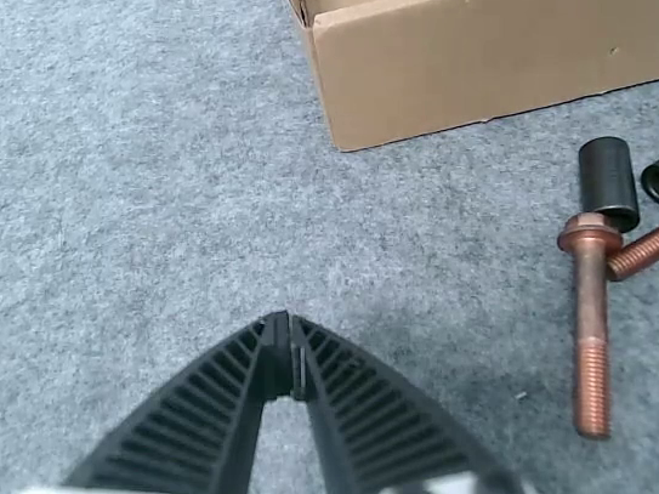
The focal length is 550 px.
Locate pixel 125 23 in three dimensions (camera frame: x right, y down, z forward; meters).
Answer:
(-0.122, -0.134, 0.325)

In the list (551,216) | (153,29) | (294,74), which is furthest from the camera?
(153,29)

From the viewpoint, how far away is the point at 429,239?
0.213 metres

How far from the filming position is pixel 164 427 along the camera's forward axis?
9.2cm

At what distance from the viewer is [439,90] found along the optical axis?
0.220 meters

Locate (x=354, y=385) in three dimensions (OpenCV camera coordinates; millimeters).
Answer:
(5, 26, 105)

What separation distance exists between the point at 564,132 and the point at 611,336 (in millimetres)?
92

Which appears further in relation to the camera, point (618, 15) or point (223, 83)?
point (223, 83)

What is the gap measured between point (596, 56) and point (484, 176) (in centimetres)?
6.3

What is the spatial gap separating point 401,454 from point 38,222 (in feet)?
0.723

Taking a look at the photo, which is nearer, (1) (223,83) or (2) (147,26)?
(1) (223,83)

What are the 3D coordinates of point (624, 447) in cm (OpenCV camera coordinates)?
(8.7, 5.9, 16.6)

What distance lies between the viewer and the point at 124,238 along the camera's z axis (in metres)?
0.236

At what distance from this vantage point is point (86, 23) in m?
0.333

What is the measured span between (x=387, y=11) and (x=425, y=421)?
14.5 cm

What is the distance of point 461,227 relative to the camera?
21.4 cm

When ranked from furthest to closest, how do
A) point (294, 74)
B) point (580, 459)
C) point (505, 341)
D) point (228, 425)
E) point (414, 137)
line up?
point (294, 74) > point (414, 137) > point (505, 341) > point (580, 459) > point (228, 425)

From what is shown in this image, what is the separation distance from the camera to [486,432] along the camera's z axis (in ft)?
0.569

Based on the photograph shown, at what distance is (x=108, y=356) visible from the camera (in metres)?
0.206

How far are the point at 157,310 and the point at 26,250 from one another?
0.075 m

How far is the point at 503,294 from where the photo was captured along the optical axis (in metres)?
0.197

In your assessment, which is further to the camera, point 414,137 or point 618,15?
point 414,137

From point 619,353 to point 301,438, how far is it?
10.7cm
